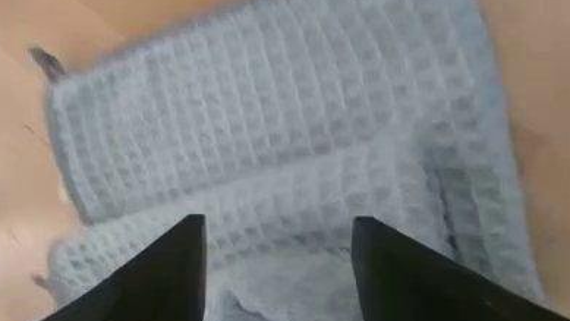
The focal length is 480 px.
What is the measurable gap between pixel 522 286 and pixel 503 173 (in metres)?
0.031

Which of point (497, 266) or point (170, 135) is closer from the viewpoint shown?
point (497, 266)

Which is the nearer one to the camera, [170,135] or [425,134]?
[425,134]

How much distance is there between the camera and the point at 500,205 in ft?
0.415

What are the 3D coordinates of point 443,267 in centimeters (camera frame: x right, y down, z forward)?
(2.5, 1.7, 7.8)

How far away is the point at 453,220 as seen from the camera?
12.9cm

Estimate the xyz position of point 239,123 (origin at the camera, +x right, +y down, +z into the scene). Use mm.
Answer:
(-15, -12, 156)

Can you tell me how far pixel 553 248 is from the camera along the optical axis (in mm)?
134

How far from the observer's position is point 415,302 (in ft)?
0.274

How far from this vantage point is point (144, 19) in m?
0.200

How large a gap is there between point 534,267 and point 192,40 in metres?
0.125

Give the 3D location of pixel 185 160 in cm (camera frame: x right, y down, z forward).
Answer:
(-3.6, 0.0, 16.6)

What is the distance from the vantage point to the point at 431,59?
5.17 inches

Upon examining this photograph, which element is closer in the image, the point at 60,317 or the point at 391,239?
the point at 60,317

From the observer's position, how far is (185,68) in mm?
165

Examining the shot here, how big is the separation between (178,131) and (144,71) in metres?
0.027

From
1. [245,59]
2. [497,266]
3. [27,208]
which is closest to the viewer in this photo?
[497,266]

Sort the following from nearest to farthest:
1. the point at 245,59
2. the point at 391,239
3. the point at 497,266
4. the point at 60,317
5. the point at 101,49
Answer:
the point at 60,317, the point at 391,239, the point at 497,266, the point at 245,59, the point at 101,49

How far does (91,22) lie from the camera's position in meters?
0.217

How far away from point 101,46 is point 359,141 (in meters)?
0.140

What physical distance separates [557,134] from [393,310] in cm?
7.1

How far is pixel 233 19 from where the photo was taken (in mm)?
157

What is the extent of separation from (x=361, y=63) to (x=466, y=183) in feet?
0.143
